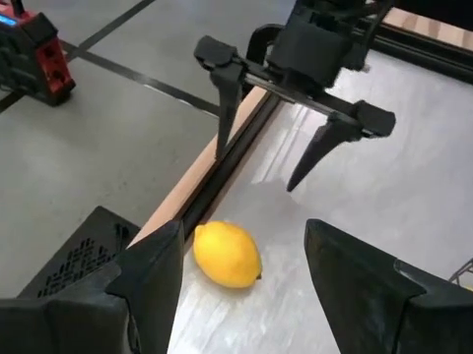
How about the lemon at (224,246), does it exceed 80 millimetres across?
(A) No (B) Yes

A

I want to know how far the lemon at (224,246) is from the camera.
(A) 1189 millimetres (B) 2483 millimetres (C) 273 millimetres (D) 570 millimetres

C

